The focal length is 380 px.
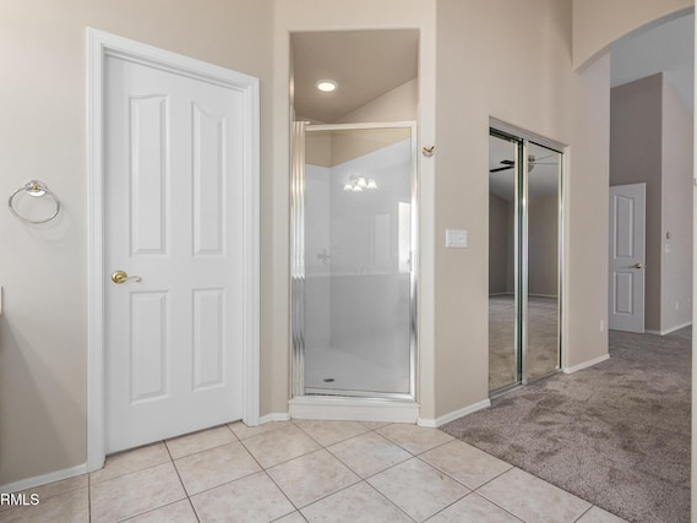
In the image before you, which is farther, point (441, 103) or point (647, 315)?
point (647, 315)

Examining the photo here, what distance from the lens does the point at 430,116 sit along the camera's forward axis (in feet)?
7.74

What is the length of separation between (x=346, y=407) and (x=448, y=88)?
216 cm

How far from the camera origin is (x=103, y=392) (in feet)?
6.17

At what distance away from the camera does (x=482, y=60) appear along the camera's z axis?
103 inches

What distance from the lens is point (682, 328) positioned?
17.5ft

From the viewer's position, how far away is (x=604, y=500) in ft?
5.36

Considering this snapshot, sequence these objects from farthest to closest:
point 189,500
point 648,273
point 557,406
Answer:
1. point 648,273
2. point 557,406
3. point 189,500

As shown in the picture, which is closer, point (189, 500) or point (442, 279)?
point (189, 500)

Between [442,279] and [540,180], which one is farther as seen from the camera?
[540,180]

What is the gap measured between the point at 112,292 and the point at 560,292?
3485 millimetres

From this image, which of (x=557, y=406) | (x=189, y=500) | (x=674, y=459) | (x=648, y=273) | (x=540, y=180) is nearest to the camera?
(x=189, y=500)

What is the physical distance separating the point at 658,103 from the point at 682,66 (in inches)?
17.6

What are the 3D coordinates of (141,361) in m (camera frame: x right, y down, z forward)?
(-1.13, 0.55, 2.03)

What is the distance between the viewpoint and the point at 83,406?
183cm

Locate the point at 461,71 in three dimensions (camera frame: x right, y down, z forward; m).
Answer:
(0.74, -1.25, 2.49)

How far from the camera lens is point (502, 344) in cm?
302

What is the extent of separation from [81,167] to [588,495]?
2783 millimetres

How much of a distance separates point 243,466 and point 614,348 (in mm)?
4333

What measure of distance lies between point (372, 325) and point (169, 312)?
1.33 meters

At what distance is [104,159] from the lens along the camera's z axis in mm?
1895

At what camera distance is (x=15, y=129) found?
1657 mm

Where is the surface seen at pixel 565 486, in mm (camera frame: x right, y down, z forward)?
(987, 1027, 1725)
